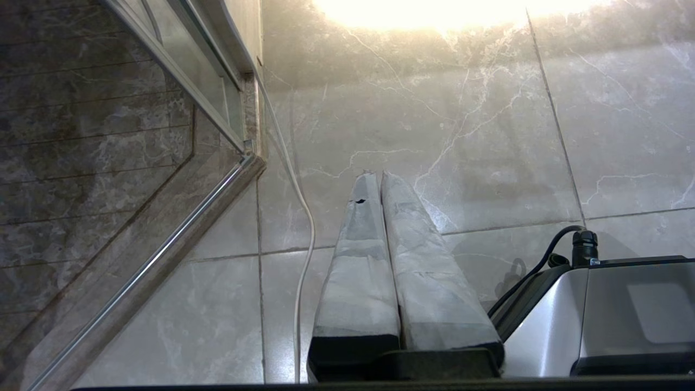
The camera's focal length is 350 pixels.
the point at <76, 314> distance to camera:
55 cm
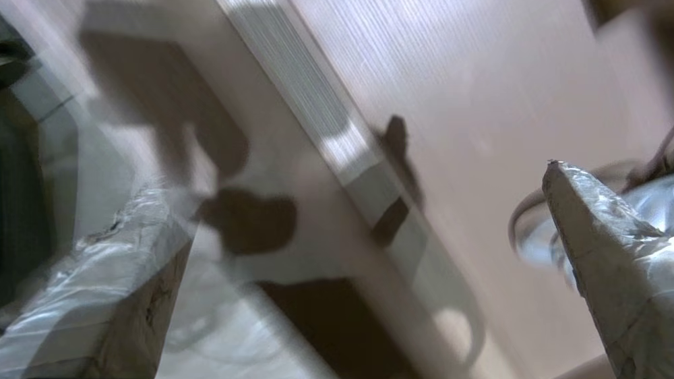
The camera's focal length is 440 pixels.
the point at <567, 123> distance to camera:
29 cm
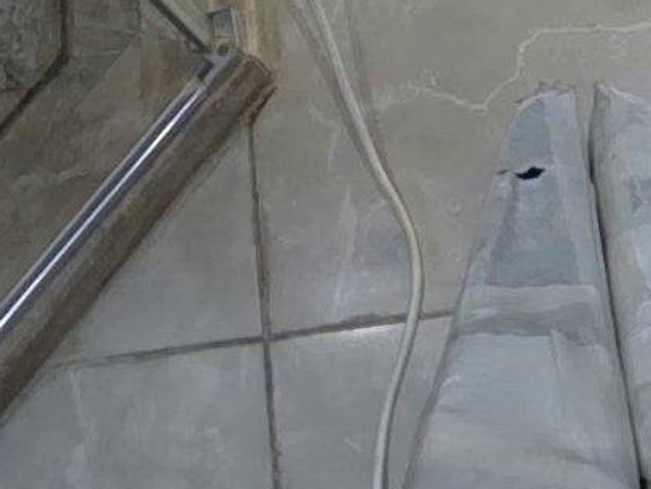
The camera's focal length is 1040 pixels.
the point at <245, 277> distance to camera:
65 cm
